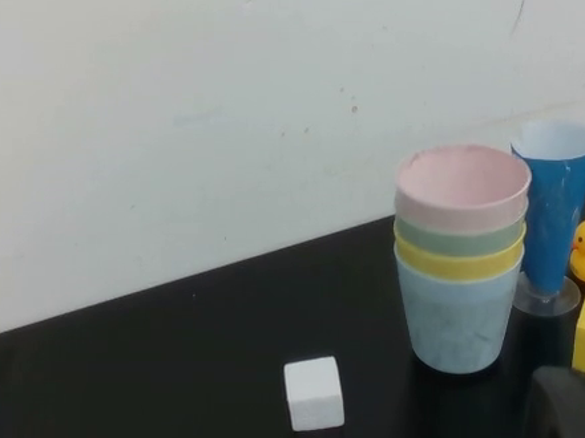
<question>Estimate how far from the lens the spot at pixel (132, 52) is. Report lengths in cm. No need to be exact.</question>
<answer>Approximately 57 centimetres.</answer>
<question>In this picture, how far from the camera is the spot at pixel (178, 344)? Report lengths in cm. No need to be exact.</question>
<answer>It's 60 centimetres away.</answer>
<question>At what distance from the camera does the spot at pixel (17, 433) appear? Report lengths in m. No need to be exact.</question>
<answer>I'd estimate 0.54 metres.</answer>
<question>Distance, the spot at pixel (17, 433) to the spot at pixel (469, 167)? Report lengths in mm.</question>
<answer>344 millimetres or so.</answer>
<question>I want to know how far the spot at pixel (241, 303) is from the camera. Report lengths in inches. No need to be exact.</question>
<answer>That's 25 inches.</answer>
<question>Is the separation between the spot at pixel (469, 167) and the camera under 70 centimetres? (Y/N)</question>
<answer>Y.</answer>
